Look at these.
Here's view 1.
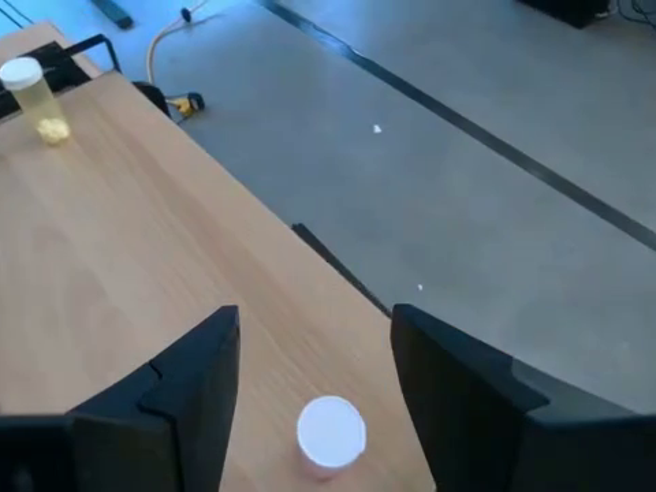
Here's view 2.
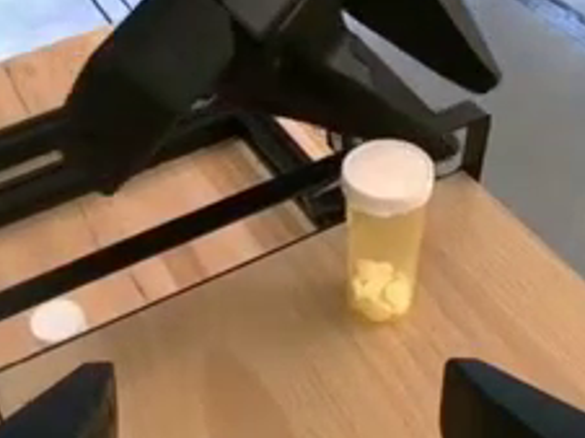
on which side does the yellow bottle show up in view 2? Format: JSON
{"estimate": "right"}
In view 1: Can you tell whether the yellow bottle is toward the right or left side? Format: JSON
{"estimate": "left"}
